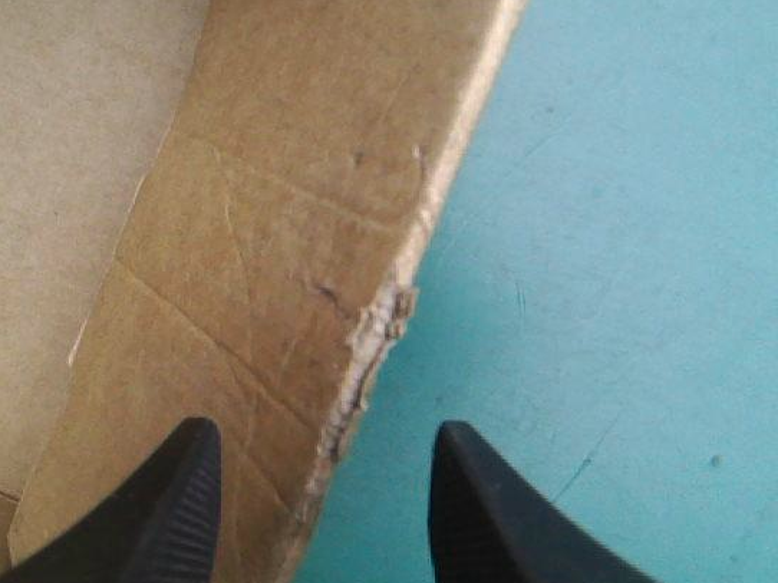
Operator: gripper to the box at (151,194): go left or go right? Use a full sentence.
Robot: Horizontally, the box is offset from the gripper to the left.
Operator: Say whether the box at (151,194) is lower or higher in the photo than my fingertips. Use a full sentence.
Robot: In the photo, the box at (151,194) appears higher than the fingertips.
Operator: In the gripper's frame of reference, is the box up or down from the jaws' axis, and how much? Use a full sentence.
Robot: In tool coordinates, the vertical delta from the gripper's pointing axis to the box is 0.024 m up.
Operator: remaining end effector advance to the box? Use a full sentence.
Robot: Only counting the approach direction, the box is forward of the fingertip plane by 0.103 m.
